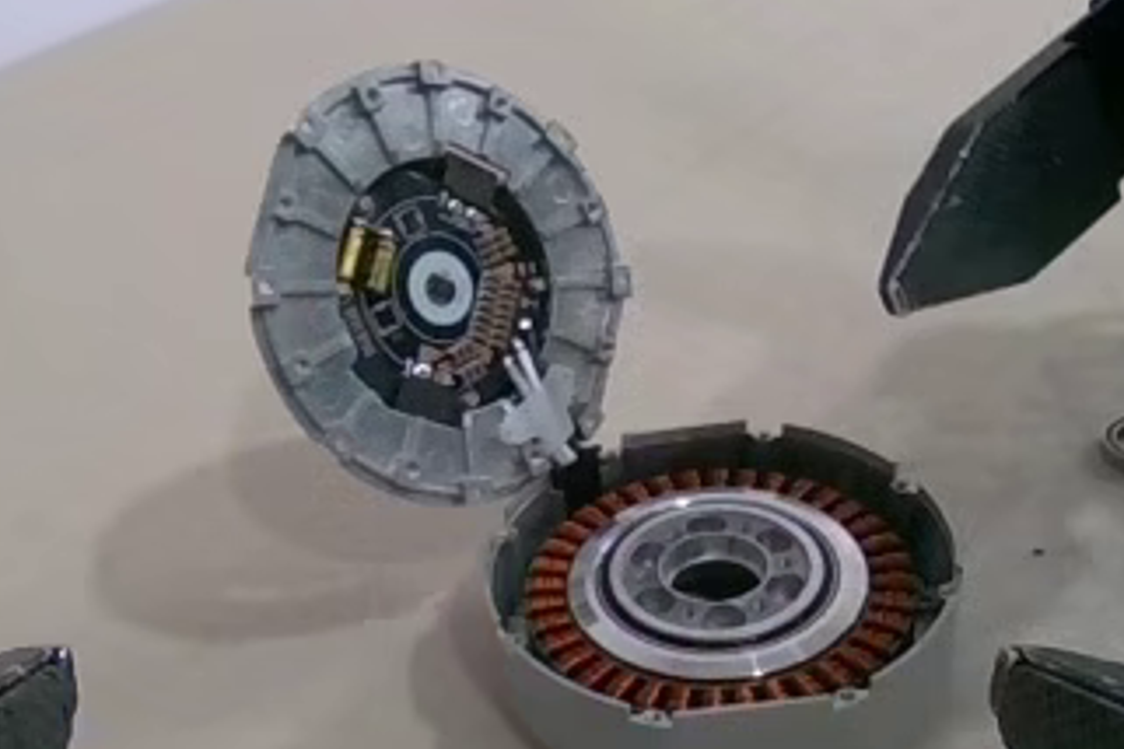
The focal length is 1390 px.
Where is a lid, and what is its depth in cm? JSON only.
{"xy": [439, 281], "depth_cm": 27.5}
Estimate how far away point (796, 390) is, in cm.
34.0
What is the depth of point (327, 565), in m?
0.32
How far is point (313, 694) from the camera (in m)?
0.29
